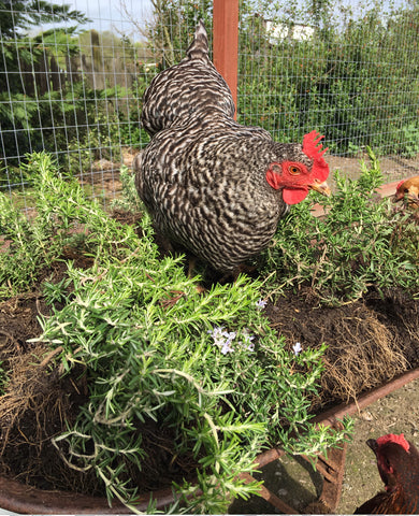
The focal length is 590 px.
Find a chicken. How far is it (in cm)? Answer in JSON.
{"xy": [217, 166], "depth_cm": 71.2}
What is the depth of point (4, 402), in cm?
61.8
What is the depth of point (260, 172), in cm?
70.0
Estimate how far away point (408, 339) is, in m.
0.758
